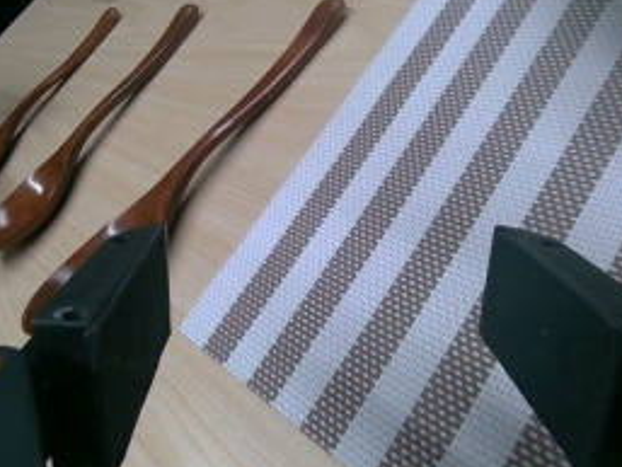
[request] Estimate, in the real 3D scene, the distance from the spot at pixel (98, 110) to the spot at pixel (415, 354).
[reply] 0.223 m
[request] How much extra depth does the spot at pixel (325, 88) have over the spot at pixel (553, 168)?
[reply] 0.065 m
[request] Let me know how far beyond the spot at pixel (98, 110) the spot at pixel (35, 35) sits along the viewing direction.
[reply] 0.177 m
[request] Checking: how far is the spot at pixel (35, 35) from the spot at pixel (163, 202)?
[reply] 0.360 m
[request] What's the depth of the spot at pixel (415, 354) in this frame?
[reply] 0.133 m
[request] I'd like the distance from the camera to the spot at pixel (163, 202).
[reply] 0.199 m
